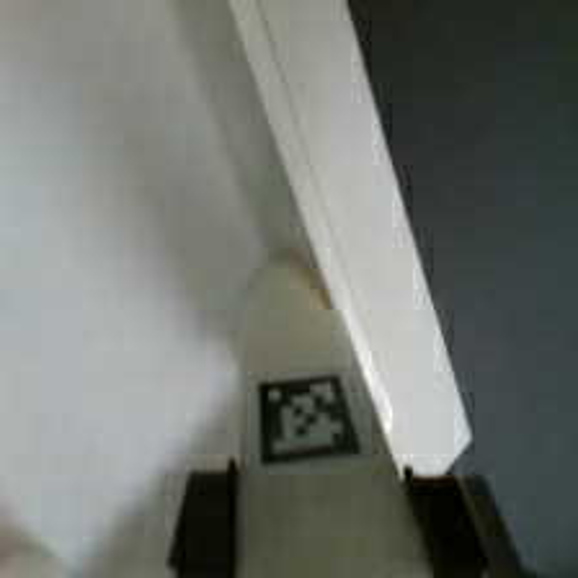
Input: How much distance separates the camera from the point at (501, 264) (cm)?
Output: The point at (501, 264) sits about 16.4cm away.
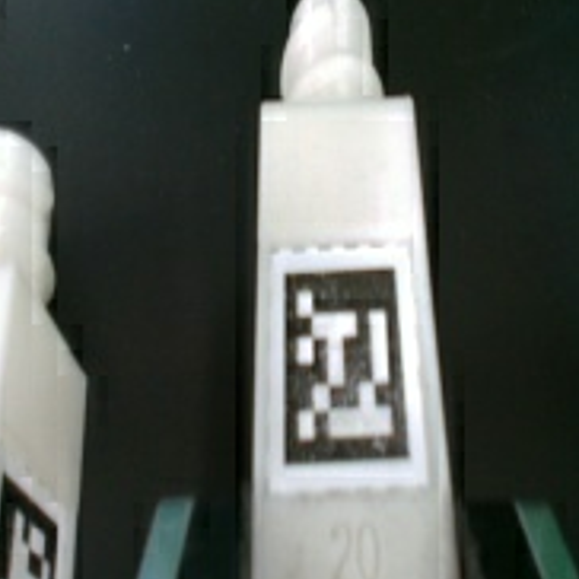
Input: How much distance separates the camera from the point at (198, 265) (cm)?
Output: The point at (198, 265) sits about 12.9cm away.
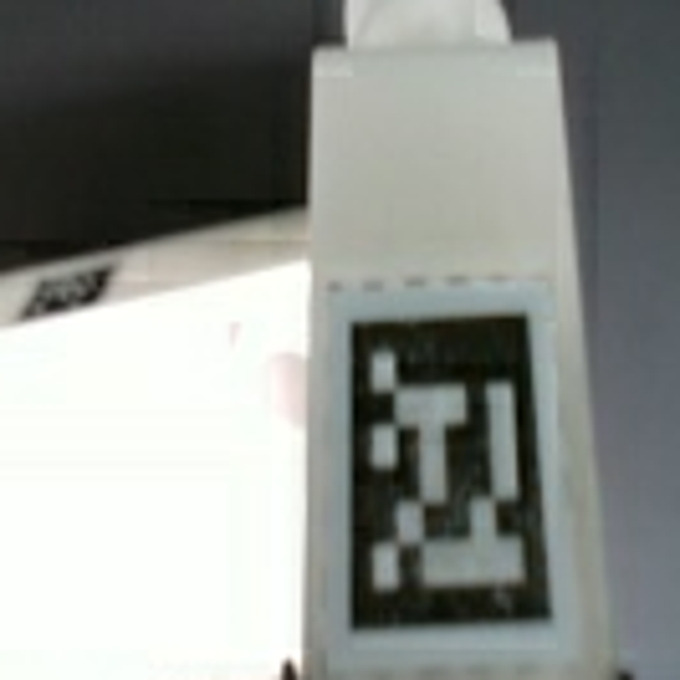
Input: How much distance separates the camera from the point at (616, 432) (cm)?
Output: The point at (616, 432) sits about 25.3cm away.
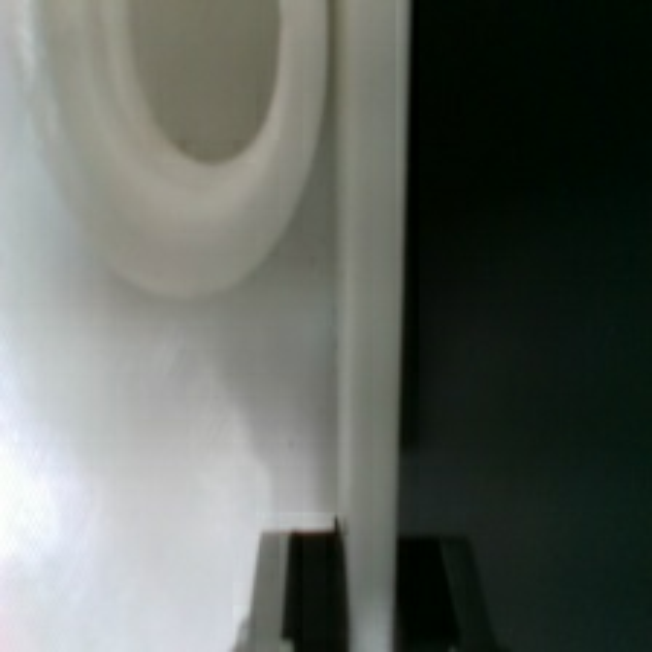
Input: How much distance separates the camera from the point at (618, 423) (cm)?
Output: The point at (618, 423) sits about 12.9cm away.
